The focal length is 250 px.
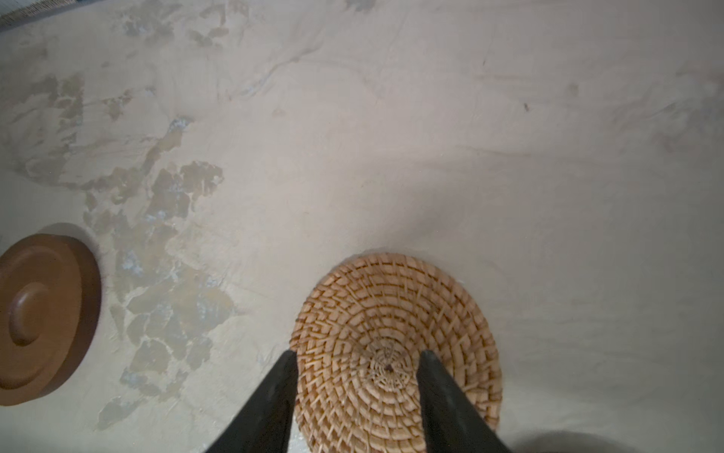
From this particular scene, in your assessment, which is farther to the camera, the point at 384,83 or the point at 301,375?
the point at 384,83

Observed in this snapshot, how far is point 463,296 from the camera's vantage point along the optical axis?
12.5cm

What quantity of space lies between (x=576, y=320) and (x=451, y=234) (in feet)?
0.212

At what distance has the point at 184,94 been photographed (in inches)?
7.95

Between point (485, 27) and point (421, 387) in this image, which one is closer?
point (421, 387)

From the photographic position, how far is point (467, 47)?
0.156 meters

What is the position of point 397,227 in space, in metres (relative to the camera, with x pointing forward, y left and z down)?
(0.144, -0.022, 0.002)

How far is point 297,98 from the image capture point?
17.7cm

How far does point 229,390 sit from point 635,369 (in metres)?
0.198

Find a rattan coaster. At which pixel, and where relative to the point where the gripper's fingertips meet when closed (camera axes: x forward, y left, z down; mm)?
(395, 313), offset (35, -20, -7)

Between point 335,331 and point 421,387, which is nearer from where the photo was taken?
point 421,387

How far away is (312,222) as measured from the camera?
0.156 m

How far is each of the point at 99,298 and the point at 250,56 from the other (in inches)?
7.75

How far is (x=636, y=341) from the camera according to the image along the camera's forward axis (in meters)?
0.110

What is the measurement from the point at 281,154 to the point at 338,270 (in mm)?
84

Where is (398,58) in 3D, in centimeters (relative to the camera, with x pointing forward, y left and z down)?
(16.5, -2.6, -10.0)

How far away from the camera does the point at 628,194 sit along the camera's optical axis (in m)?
0.123

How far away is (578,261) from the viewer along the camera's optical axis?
0.121 metres
